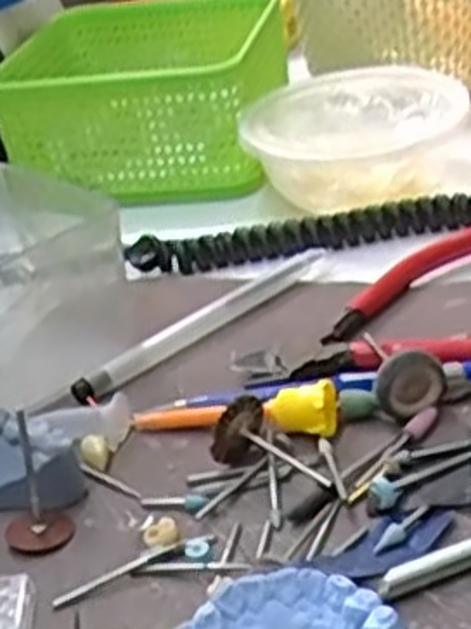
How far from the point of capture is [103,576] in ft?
1.03

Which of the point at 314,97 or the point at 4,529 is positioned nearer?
the point at 4,529

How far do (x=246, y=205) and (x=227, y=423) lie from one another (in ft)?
0.68

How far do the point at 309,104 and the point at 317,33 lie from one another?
0.309 feet

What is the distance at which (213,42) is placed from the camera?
63.2 centimetres

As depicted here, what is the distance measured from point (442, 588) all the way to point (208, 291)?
20.2 cm

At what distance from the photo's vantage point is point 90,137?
0.54 m

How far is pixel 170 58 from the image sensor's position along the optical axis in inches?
25.18

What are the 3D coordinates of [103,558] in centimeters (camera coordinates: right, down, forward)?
(-4.0, 7.3, 32.0)

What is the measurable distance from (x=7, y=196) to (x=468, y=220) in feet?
0.64

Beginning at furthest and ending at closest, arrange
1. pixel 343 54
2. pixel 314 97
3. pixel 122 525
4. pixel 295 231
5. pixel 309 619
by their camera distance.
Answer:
pixel 343 54, pixel 314 97, pixel 295 231, pixel 122 525, pixel 309 619

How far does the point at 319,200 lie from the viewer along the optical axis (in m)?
0.48

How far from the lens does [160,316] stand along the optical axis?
446 mm

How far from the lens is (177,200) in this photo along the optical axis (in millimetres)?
546

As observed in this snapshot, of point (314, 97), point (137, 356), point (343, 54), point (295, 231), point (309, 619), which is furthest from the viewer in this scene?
point (343, 54)

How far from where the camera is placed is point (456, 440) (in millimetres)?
343

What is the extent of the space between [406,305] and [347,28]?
0.701 feet

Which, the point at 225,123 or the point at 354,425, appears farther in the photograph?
the point at 225,123

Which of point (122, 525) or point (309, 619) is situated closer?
point (309, 619)

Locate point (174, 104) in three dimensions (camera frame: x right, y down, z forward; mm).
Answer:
(-28, -96, 518)

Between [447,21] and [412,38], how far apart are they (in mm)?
19

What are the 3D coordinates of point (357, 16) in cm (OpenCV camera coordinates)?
(6.3, -15.1, 57.3)

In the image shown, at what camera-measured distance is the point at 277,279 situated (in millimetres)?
447
